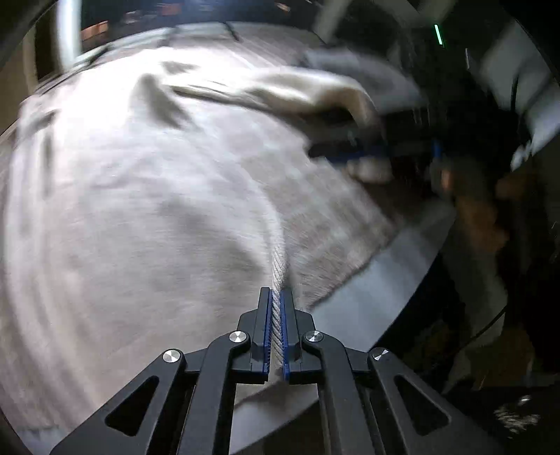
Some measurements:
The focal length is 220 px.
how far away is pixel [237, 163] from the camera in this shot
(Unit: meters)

around 0.199 m

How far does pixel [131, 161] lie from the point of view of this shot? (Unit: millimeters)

around 167 mm

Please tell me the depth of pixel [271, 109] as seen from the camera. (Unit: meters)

around 0.244 m

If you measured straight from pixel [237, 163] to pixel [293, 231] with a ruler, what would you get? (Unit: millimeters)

around 86 mm

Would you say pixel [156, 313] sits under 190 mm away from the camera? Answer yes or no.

yes

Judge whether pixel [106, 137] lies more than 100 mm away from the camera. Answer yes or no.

yes

